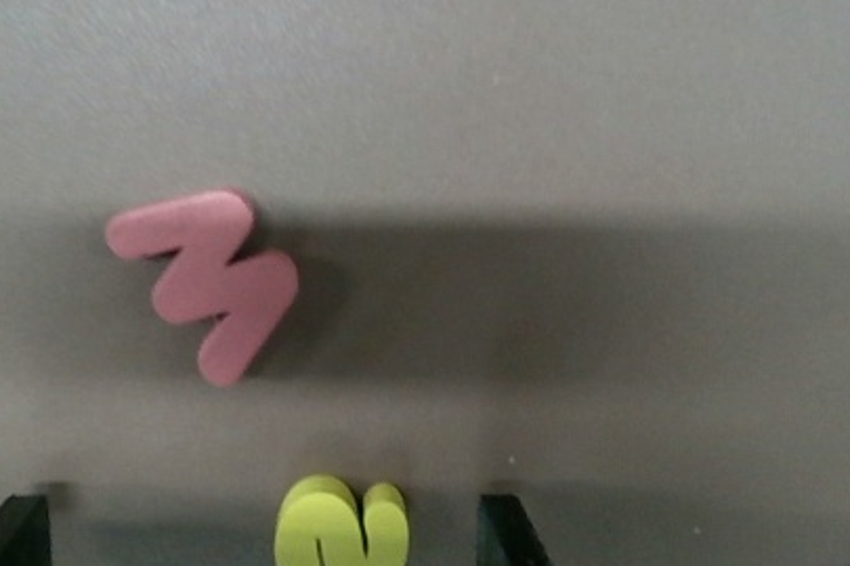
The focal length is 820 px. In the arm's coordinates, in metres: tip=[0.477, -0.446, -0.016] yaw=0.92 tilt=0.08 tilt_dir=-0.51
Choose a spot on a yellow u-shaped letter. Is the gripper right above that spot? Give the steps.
Yellow u-shaped letter: at (320, 537)
Going straight down, the gripper lands at: (263, 519)
Gap right in the image ~ 0.011 m
Gap up in the image ~ 0.005 m (measured in the arm's xy plane; from this camera angle, the point appears below the landing spot)
Image right, in the arm's axes = (cos(yaw), sin(yaw)) = (cos(0.92), sin(0.92)) = (0.606, 0.796)
Image up, in the arm's axes = (-sin(yaw), cos(yaw)) = (-0.796, 0.606)
Move = gap right * image right + gap up * image up = 0.011 * (0.606, 0.796) + 0.005 * (-0.796, 0.606) = (0.003, 0.012) m
Target = tip + move = (0.477, -0.446) + (0.003, 0.012) = (0.480, -0.434) m
Distance to move = sqrt(0.003**2 + 0.012**2) = 0.012 m
Lined up (within 0.02 m)? 0.012 < 0.02, so yes
